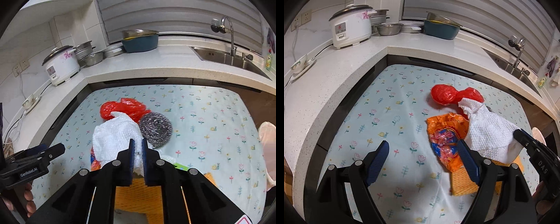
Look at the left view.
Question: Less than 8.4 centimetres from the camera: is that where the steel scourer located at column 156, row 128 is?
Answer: no

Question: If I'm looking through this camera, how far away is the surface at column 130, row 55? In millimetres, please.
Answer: Maybe 602 millimetres.

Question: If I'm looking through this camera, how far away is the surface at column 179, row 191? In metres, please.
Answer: Around 0.048 metres.

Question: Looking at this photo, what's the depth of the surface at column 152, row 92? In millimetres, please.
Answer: That's 372 millimetres.

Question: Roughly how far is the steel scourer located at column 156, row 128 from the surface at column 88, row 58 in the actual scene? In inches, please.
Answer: I'd say 27.3 inches.

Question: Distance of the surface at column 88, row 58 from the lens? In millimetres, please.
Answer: It's 601 millimetres away.

